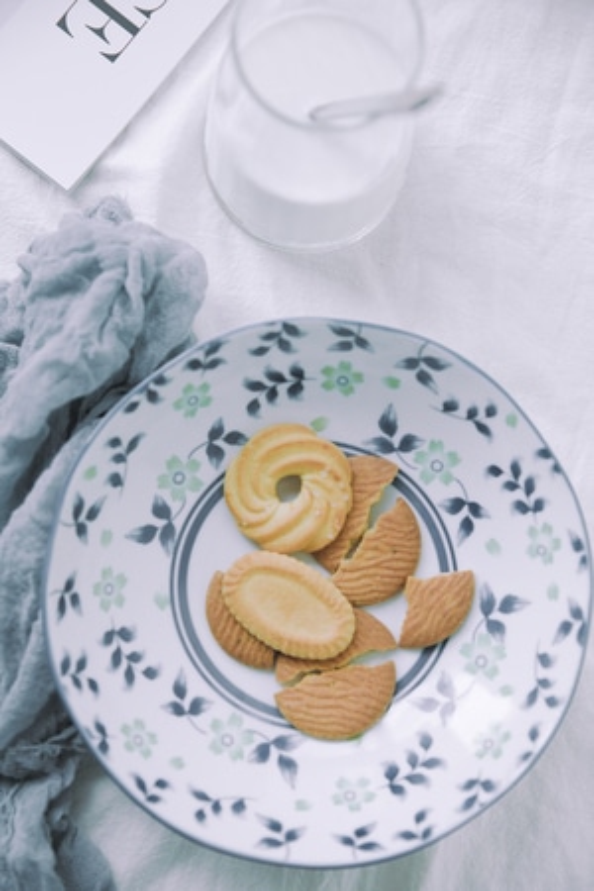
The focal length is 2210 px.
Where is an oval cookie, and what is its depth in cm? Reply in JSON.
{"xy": [288, 604], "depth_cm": 82.3}
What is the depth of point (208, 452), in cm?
84.3
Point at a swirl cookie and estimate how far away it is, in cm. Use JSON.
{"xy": [307, 499], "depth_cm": 82.6}
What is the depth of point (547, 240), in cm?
87.4
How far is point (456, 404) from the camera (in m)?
0.840
